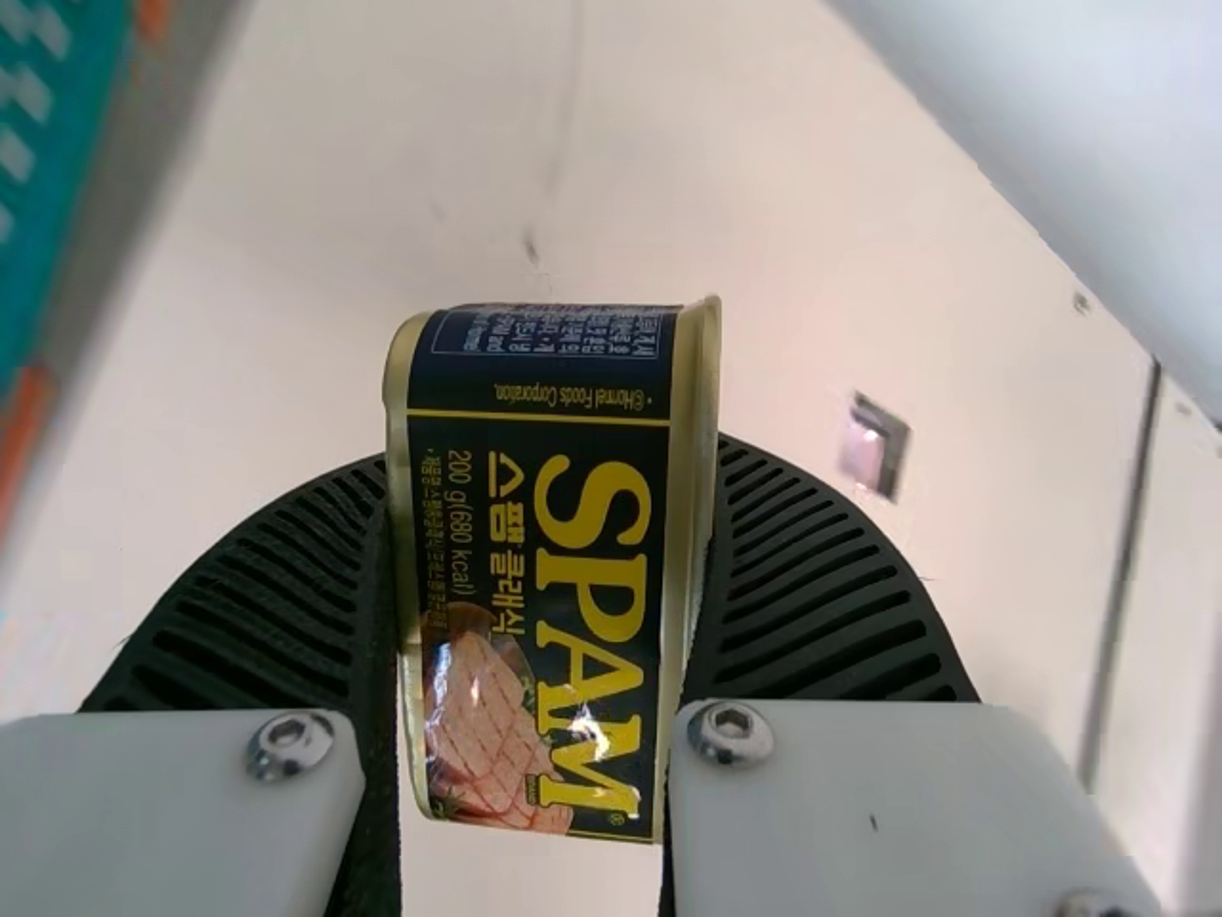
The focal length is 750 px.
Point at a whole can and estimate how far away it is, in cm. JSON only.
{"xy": [554, 428], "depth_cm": 10.3}
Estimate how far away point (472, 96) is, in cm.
30.8
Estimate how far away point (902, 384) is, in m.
0.484
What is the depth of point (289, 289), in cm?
27.0
